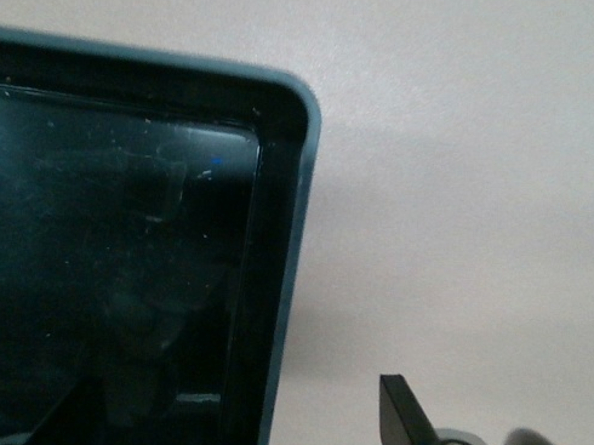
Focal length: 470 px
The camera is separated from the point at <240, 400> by 24.1 centimeters.
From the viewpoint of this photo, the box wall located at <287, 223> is 18.3 centimeters away.
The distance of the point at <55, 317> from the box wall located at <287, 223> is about 13.6 centimeters.
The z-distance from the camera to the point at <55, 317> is 23.1 centimeters.
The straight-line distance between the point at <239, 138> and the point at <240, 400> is 13.3 centimeters.
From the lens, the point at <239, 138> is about 22.9 centimeters away.
